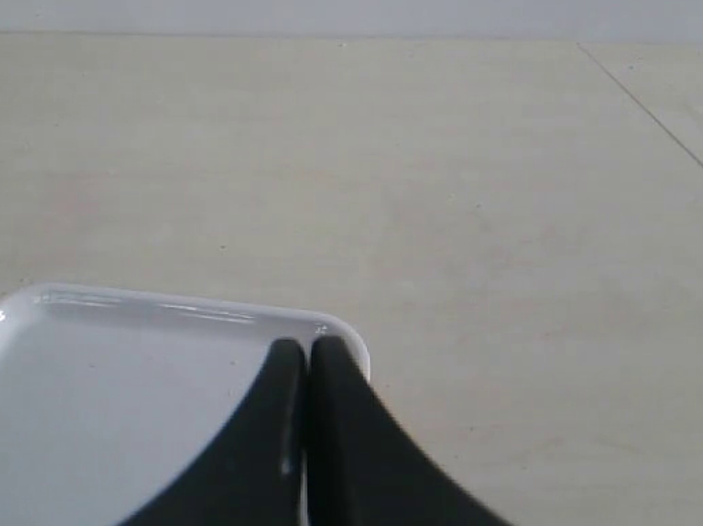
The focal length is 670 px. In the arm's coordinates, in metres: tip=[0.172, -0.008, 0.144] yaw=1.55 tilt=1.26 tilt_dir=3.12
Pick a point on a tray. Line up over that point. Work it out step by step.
Tray: pixel (78, 397)
Going straight down, the gripper lands: below the picture
Gap right in the picture: about -0.102 m
Gap up in the picture: about 0.117 m
Picture right, in the arm's axes = (cos(yaw), sin(yaw)) = (cos(1.55), sin(1.55)) = (0.021, 1.000)
Picture up, in the arm's axes = (-sin(yaw), cos(yaw)) = (-1.000, 0.021)
Move = gap right * picture right + gap up * picture up = -0.102 * (0.021, 1.000) + 0.117 * (-1.000, 0.021) = (-0.119, -0.100) m
Target = tip + move = (0.172, -0.008) + (-0.119, -0.100) = (0.053, -0.108) m
Length of the move = sqrt((-0.119)^2 + (-0.100)^2) = 0.155 m
Lined up before the move (within 0.02 m)? 0.155 >= 0.02, so no
